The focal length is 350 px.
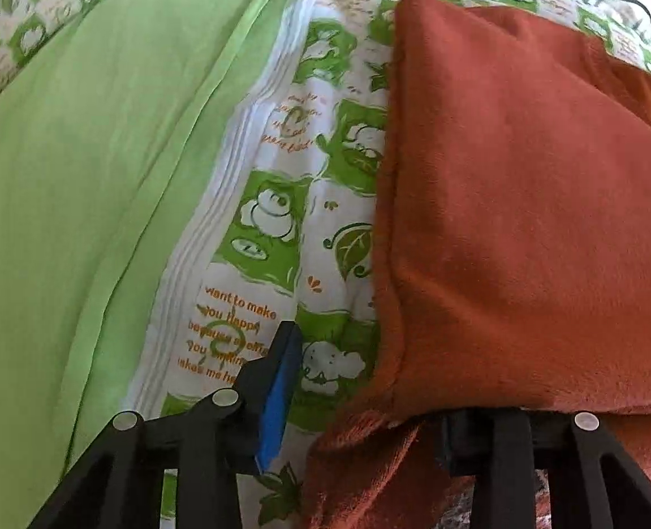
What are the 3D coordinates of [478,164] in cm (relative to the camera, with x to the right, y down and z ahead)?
(5.8, -3.8, 12.1)

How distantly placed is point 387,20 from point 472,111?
121 mm

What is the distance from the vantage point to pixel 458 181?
11.8cm

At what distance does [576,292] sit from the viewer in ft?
0.34

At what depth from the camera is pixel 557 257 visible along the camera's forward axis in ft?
0.36

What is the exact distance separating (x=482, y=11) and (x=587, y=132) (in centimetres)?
14.4

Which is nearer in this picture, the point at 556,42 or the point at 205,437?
the point at 205,437

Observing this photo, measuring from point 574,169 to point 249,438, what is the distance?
0.506 ft

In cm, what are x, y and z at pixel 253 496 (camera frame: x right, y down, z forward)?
(-3.1, 9.3, 11.6)

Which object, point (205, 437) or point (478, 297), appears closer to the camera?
point (205, 437)

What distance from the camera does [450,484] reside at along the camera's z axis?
0.10m

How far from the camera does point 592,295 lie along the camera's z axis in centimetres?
10.3

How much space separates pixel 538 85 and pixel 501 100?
0.03 m

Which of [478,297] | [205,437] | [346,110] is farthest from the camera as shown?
[346,110]

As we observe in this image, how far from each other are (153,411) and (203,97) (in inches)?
6.32

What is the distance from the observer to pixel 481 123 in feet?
0.42

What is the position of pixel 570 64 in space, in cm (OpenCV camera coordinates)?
(18.1, -14.9, 18.2)

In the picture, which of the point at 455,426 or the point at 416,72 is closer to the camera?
the point at 455,426

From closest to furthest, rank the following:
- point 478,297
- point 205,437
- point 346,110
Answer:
point 205,437 → point 478,297 → point 346,110

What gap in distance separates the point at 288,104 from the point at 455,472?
173 mm

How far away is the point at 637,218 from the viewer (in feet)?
0.36

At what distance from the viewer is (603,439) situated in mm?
52

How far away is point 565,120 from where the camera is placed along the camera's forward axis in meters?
0.12
